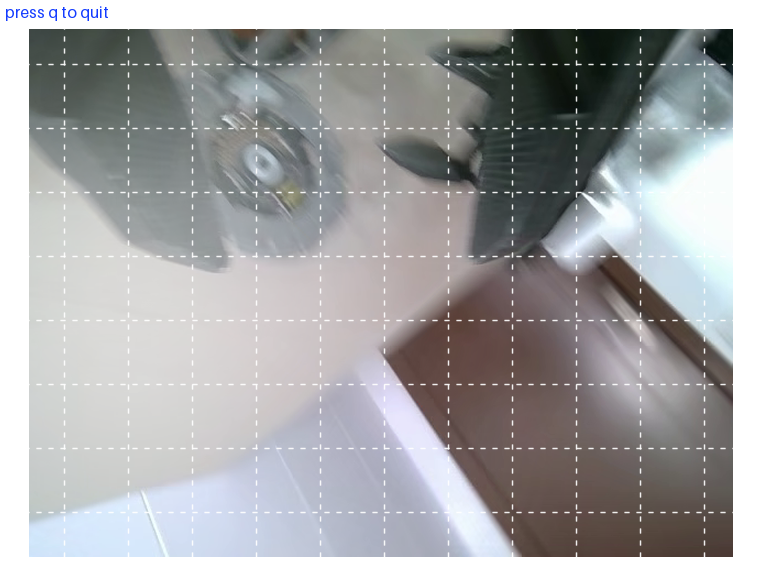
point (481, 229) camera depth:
9.5 cm.
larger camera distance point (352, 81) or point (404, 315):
Point (404, 315).
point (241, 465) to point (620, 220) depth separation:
56.7 cm.
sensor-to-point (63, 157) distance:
6.2 cm.
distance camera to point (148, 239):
7.5 cm.
